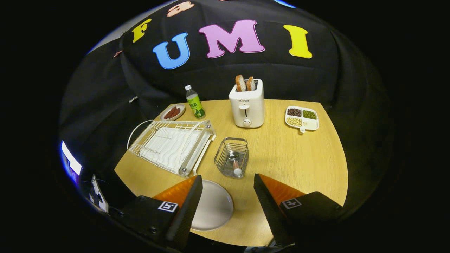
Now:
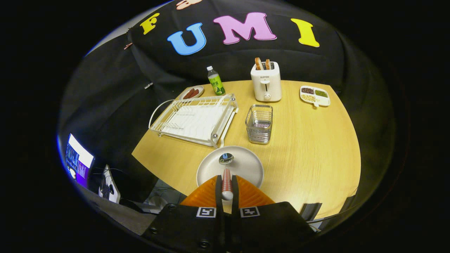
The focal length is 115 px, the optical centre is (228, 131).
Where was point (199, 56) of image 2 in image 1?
[182, 70]
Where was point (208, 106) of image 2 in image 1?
[185, 131]
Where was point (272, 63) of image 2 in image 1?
[257, 81]
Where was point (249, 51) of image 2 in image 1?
[234, 65]
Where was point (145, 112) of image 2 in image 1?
[128, 127]
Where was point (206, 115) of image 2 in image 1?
[182, 140]
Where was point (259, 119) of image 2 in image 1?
[235, 150]
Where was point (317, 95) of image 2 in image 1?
[304, 117]
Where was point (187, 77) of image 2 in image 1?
[171, 93]
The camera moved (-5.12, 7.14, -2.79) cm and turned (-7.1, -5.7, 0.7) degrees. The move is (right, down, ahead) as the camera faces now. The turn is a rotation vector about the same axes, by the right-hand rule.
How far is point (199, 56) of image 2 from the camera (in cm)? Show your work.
Match in image 1: (182, 70)
Lens distortion: too large to triangulate
Depth ≈ 64.1 cm
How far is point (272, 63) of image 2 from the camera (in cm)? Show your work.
Match in image 1: (257, 81)
Lens distortion: too large to triangulate
Depth ≈ 44.4 cm
